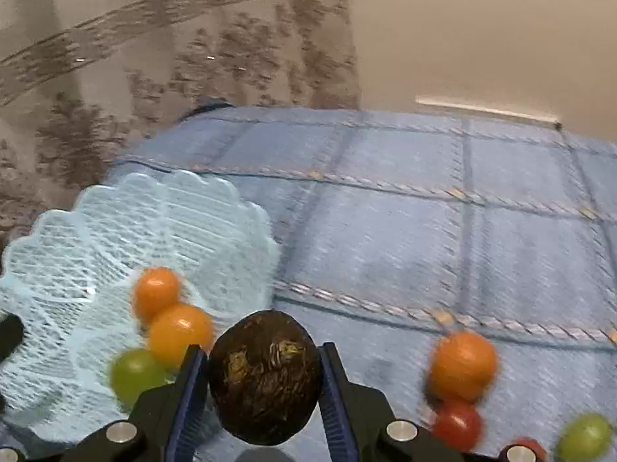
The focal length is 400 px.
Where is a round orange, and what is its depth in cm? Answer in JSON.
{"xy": [462, 368], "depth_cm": 17.4}
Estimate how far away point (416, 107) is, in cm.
101.5
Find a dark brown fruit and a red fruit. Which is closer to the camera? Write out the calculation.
Dark brown fruit: at (263, 371), depth ≈ 10.2 cm
Red fruit: at (459, 425), depth ≈ 16.1 cm
Compare the depths: 10.2 < 16.1
Closer to the camera: dark brown fruit
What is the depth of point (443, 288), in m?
0.25
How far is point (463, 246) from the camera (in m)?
0.27
